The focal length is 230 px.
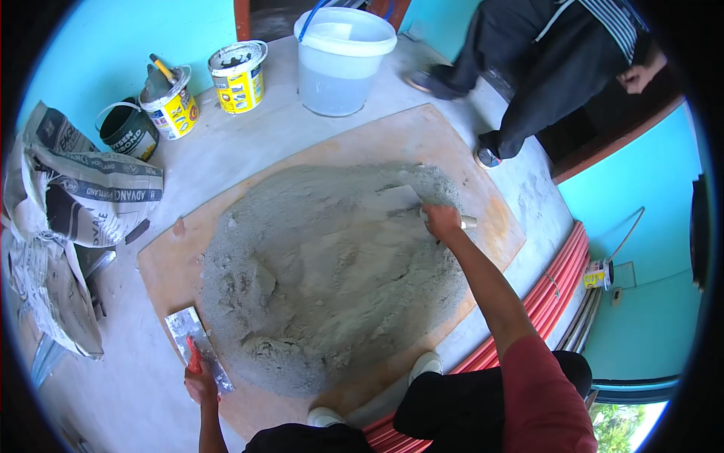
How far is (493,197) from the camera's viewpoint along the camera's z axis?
2.490 ft

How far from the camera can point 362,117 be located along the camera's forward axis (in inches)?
28.76

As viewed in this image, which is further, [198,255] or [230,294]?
[198,255]

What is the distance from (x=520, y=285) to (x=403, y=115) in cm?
77.9

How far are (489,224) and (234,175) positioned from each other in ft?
2.781

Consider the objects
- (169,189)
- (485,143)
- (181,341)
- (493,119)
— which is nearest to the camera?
(181,341)

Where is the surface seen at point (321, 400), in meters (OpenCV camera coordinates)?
(-0.084, 0.436, 0.471)

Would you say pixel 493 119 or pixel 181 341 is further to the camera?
pixel 493 119

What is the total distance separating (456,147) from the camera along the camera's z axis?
778 millimetres

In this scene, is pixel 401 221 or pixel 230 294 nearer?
pixel 230 294

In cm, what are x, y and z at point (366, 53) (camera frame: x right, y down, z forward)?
(2.9, -43.9, 45.2)

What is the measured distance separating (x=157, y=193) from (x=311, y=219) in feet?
1.597

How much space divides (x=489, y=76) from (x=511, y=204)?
1006 millimetres

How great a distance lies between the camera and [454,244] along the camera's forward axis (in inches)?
18.09

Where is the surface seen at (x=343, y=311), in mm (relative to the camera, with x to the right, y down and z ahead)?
(-26, 192, 527)

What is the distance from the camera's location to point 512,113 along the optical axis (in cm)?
56.2

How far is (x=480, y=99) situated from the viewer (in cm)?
89.8

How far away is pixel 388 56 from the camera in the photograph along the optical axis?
32.63 inches

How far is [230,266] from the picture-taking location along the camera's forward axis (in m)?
0.468

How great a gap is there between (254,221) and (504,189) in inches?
35.48

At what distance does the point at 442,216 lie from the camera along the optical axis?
503mm

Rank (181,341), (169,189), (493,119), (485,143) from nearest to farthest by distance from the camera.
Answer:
1. (181,341)
2. (169,189)
3. (485,143)
4. (493,119)

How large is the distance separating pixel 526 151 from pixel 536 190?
0.226 m
